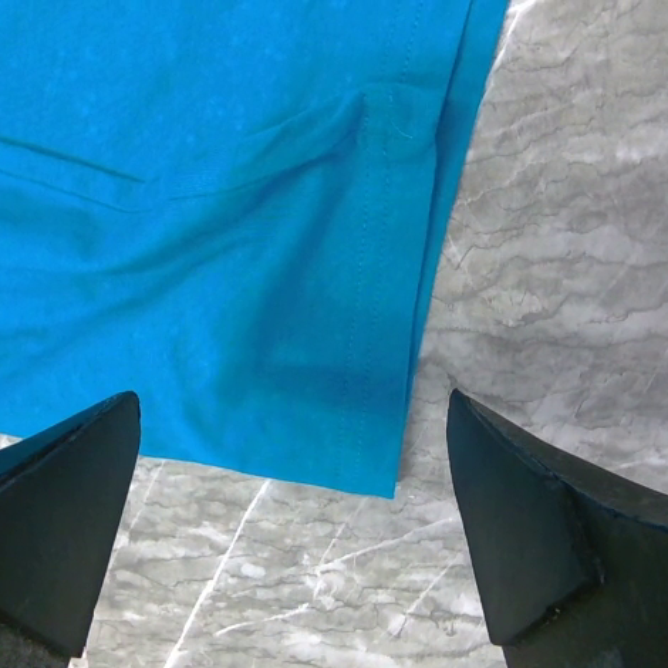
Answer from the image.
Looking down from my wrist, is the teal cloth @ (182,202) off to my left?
Yep
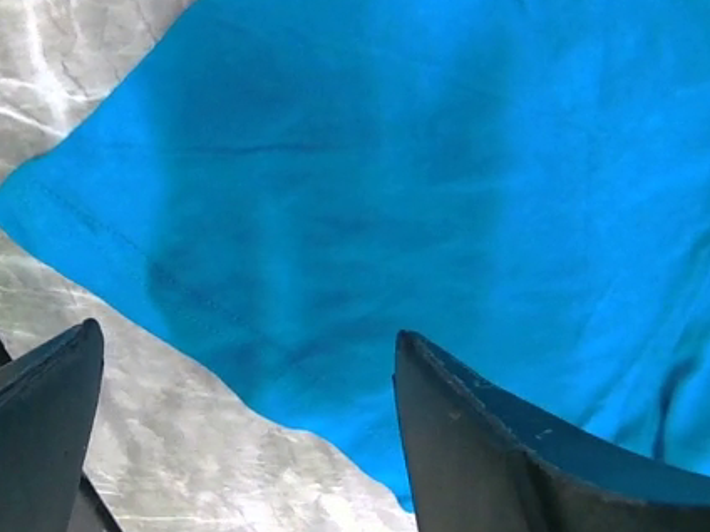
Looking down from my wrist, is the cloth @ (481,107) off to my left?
Nope
